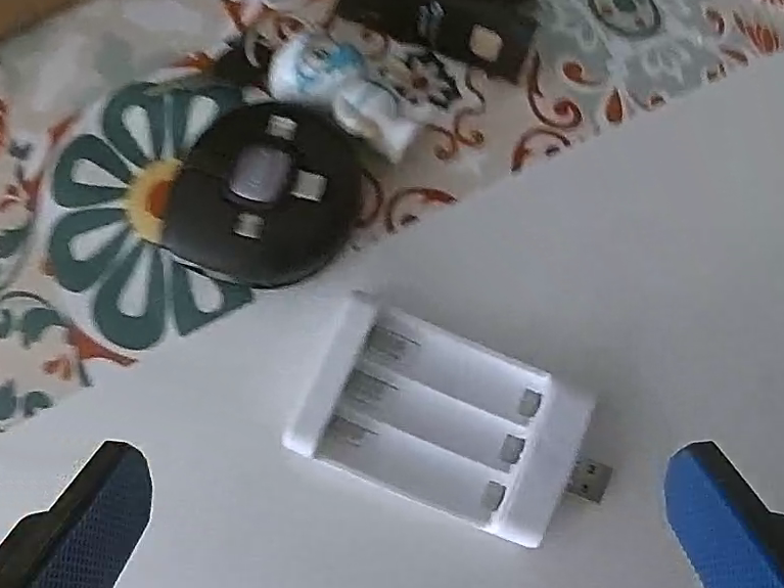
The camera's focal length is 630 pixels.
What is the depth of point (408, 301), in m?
0.184
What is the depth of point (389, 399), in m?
0.169
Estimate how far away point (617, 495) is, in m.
0.170
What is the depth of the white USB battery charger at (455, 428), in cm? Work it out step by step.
True span ≈ 4.7 cm
Endpoints: (424, 503), (489, 349)
Span in the image = √((489 − 424)² + (503 − 349)²) = 167 px
Depth = focal length × true span / span in the image = 630 × 4.7 / 167 = 17.7 cm
